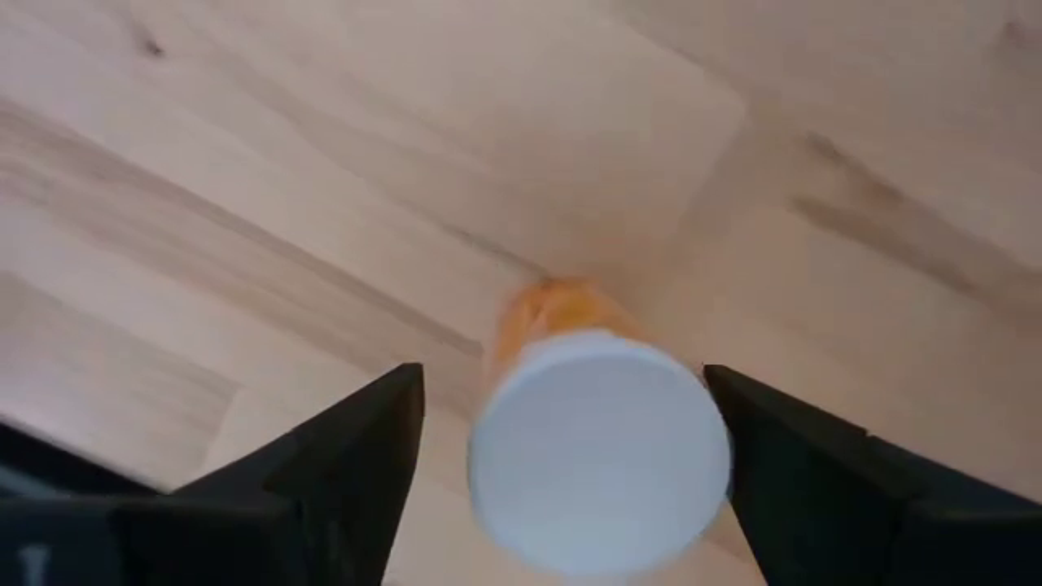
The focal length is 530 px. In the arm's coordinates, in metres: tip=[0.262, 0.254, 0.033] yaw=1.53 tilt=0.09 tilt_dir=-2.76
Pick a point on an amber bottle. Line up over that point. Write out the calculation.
Amber bottle: pixel (595, 433)
Spot straight below the gripper: (570, 381)
Gap right in the picture ≈ 0.004 m
Gap up in the picture ≈ -0.003 m
Picture right, in the arm's axes = (cos(yaw), sin(yaw)) = (cos(1.53), sin(1.53)) = (0.041, 0.999)
Picture up, in the arm's axes = (-sin(yaw), cos(yaw)) = (-0.999, 0.041)
Move = gap right * picture right + gap up * picture up = 0.004 * (0.041, 0.999) + (-0.003) * (-0.999, 0.041) = (0.003, 0.004) m
Target = tip + move = (0.262, 0.254) + (0.003, 0.004) = (0.265, 0.258) m
Distance to move = sqrt(0.003^2 + 0.004^2) = 0.005 m
Already lined up (within 0.02 m)? 0.005 < 0.02, so yes
